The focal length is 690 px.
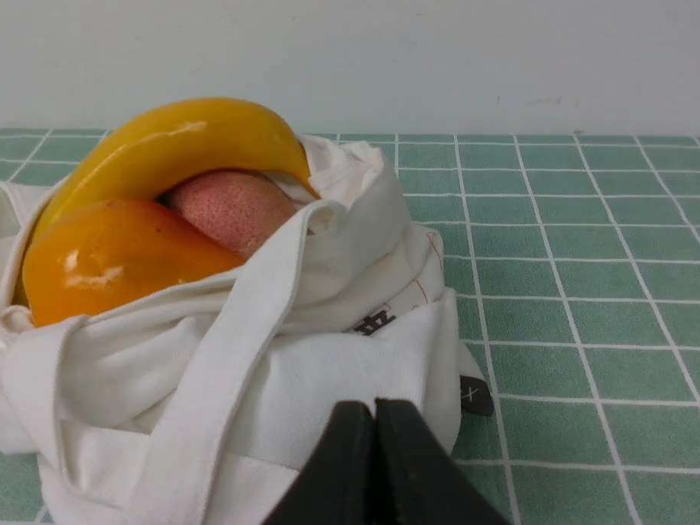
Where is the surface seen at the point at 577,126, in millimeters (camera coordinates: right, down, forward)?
(187, -112, 570)

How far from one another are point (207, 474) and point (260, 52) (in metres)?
0.398

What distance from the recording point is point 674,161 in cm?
53.8

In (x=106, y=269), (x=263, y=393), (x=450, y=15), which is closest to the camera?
(x=263, y=393)

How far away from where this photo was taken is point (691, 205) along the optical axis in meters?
0.487

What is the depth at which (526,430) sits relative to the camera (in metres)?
0.324

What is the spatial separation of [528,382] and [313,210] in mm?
160

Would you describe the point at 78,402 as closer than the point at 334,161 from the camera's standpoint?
Yes

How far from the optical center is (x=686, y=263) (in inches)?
16.99

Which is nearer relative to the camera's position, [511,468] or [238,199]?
[511,468]

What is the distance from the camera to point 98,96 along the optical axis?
0.575 meters

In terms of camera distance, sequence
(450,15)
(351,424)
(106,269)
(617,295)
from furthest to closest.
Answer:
(450,15) → (617,295) → (106,269) → (351,424)

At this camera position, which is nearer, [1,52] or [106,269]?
[106,269]

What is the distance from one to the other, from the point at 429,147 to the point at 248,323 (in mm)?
355

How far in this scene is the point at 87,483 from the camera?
0.234m

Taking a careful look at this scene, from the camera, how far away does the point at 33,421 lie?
245mm

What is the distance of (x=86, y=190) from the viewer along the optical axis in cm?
32.8

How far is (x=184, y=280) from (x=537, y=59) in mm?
365

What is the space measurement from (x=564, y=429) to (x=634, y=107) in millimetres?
330

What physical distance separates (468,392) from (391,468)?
9.30 inches

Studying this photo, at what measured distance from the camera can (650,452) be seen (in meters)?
0.312

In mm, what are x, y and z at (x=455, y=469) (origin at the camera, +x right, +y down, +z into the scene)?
(14, 27, 90)

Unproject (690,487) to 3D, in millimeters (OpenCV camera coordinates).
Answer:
(146, 97, 297)
